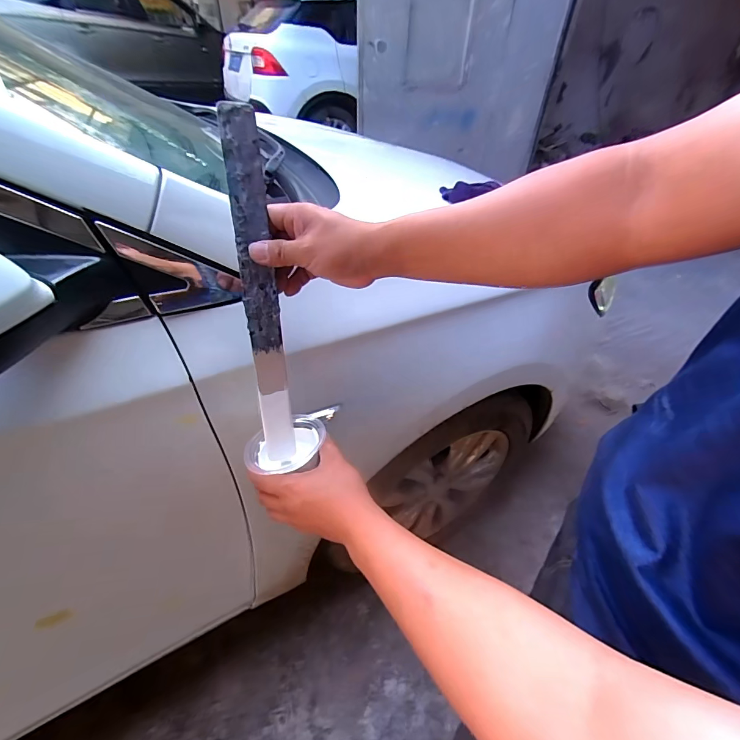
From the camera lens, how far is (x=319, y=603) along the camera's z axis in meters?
1.012

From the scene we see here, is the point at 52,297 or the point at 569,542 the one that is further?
the point at 569,542

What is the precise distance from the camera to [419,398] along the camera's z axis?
62.1 cm

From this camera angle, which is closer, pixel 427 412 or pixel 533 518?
pixel 427 412

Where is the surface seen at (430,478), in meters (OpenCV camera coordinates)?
(0.139, 0.249, 0.867)

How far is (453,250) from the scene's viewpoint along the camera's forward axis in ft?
1.088

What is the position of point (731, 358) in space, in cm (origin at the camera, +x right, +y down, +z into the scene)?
(23.1, -0.7, 24.1)

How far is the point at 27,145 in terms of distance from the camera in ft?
1.160

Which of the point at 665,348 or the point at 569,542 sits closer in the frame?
the point at 569,542

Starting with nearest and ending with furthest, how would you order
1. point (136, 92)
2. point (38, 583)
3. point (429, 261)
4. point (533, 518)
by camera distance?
point (429, 261), point (38, 583), point (136, 92), point (533, 518)

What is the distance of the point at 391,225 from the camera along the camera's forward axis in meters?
0.327

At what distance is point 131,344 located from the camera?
0.429 metres

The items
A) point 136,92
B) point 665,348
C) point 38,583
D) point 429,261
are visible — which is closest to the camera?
point 429,261

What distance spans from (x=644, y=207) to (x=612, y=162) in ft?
0.153

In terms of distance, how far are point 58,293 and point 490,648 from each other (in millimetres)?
443

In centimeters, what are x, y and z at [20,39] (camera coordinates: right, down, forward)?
(-76.6, -72.3, 82.8)

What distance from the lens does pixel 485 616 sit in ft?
0.807

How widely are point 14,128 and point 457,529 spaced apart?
1297 mm

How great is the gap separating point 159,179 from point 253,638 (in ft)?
3.402

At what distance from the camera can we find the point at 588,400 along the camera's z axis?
172.1 centimetres

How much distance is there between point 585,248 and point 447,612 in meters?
0.288

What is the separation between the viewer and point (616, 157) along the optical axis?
11.25 inches

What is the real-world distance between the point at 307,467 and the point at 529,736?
264mm
